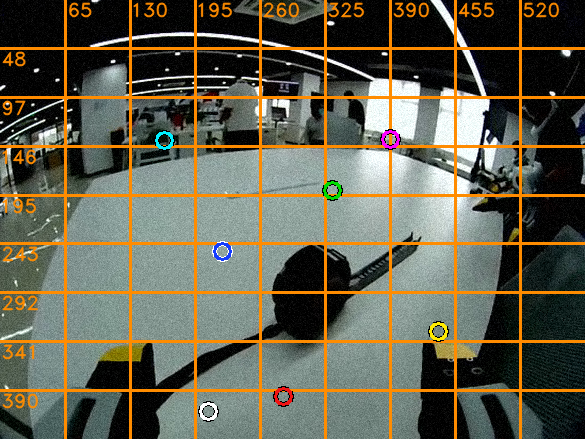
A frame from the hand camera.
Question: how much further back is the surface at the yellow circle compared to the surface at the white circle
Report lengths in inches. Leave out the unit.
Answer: 3.4

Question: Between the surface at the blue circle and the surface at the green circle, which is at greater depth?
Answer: surface at the green circle

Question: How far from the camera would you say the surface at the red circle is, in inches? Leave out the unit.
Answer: 6.2

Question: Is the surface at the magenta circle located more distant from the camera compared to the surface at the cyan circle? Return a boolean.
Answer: True

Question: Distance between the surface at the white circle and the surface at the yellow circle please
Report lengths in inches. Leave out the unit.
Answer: 11.0

